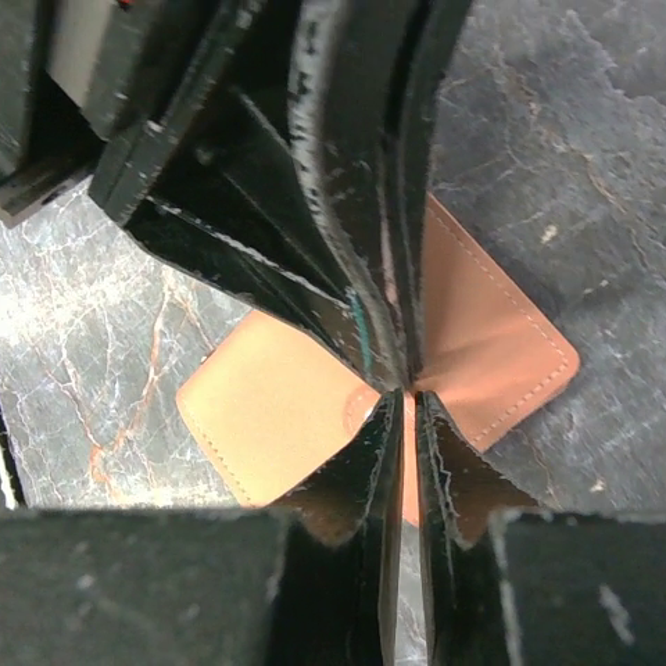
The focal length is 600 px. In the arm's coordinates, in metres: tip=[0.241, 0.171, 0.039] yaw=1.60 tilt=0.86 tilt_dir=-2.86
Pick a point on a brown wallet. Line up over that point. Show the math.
Brown wallet: pixel (272, 401)
Spot straight below the gripper: (439, 384)
Offset right in the picture ≈ -0.048 m
Offset up in the picture ≈ -0.006 m
Picture right, in the arm's axes = (cos(yaw), sin(yaw)) = (cos(1.60), sin(1.60)) = (-0.029, 1.000)
Picture up, in the arm's axes = (-sin(yaw), cos(yaw)) = (-1.000, -0.029)
Move = offset right × picture right + offset up × picture up = -0.048 × (-0.029, 1.000) + (-0.006) × (-1.000, -0.029) = (0.007, -0.048) m
Goal = tip + move = (0.241, 0.171) + (0.007, -0.048) = (0.248, 0.123) m
Distance to move = √(0.007² + (-0.048)²) = 0.049 m
Lined up before moving (within 0.02 m)? 0.049 ≥ 0.02, so no
